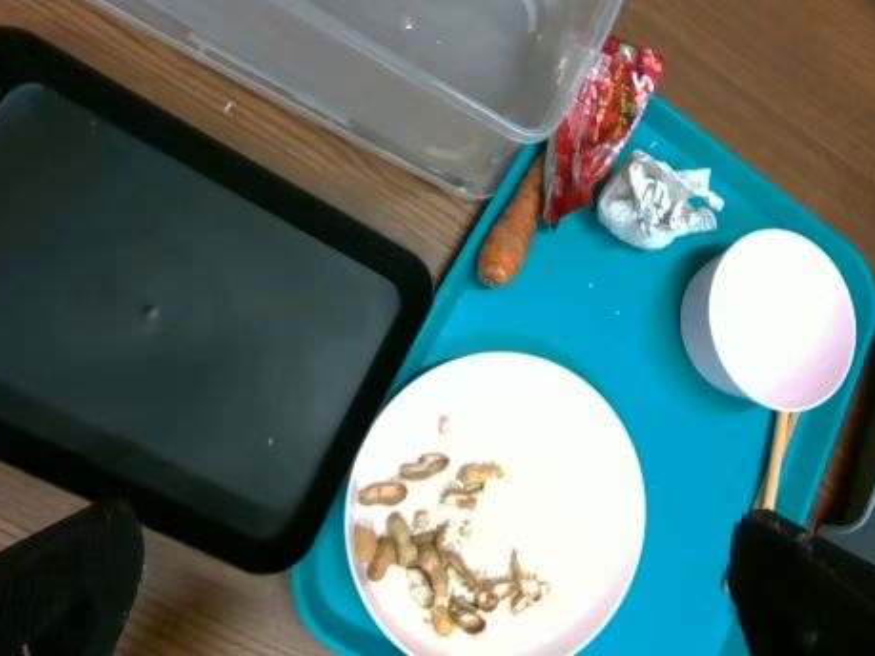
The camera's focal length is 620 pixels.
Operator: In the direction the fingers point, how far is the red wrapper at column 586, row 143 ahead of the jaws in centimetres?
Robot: 34.0 centimetres
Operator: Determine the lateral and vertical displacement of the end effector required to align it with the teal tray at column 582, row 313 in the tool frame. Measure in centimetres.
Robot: right: 9.6 centimetres, down: 11.0 centimetres
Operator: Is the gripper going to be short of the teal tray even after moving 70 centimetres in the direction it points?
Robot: nope
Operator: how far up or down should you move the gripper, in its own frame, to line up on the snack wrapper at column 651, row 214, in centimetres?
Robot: down: 4.2 centimetres
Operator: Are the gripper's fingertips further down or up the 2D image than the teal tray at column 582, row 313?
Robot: down
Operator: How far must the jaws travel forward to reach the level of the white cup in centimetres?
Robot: 32.3 centimetres
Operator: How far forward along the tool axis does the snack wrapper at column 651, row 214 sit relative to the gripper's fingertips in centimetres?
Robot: 30.5 centimetres
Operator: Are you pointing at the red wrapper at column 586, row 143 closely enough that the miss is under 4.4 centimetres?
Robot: nope
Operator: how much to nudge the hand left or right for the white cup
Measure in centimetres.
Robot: right: 23.5 centimetres
